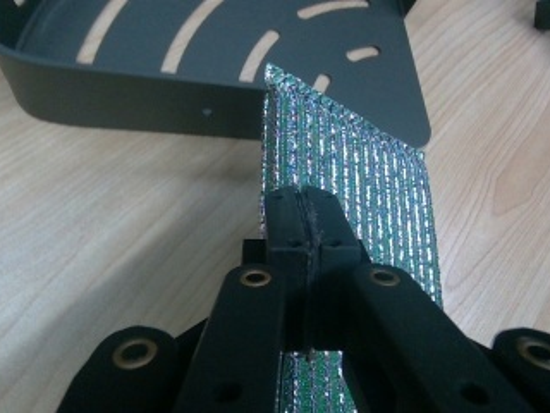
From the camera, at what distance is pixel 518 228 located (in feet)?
0.711

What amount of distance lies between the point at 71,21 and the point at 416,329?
0.695ft

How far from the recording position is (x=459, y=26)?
0.882 ft

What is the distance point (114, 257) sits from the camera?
152 mm

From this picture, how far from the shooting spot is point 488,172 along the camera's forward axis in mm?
226

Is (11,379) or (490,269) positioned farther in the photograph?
(490,269)

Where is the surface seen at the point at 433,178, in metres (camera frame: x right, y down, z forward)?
(0.089, -0.016, 0.212)

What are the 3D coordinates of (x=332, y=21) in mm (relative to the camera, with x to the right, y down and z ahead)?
(36, -117, 235)

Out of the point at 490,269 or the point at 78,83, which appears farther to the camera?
the point at 490,269

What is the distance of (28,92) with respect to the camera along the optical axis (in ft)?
0.480

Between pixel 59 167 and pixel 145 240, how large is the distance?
50 millimetres

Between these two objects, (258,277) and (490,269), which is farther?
(490,269)

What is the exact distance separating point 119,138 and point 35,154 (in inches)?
1.41

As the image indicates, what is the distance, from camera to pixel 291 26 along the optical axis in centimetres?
22.4

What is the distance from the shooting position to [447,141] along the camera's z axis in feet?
0.739

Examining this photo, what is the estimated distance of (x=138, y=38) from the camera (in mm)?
192

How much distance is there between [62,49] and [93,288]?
0.120 metres

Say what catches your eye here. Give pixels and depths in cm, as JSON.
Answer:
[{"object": "dark fan-shaped slotted tray", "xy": [189, 52], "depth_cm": 19.8}]
